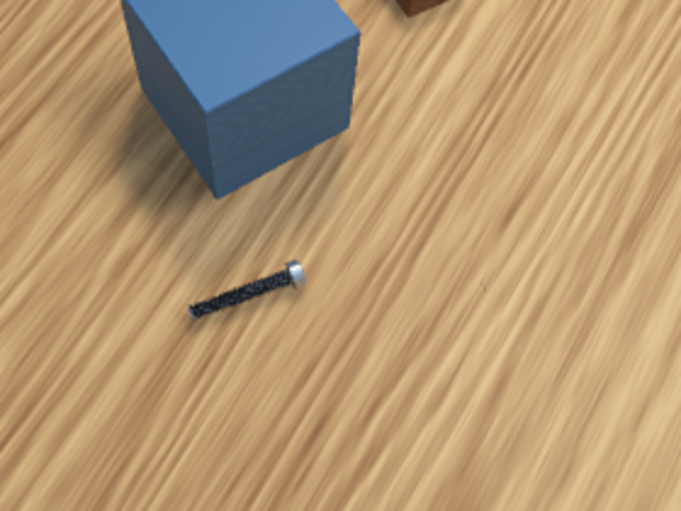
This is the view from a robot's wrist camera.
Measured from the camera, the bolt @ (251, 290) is 248 mm away.
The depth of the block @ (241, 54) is 230 mm.
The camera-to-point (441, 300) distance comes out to 256 mm.
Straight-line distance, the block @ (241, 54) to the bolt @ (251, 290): 62 mm.
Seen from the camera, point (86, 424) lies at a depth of 235 mm.
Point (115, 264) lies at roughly 254 mm from the camera.
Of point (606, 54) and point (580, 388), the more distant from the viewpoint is point (606, 54).
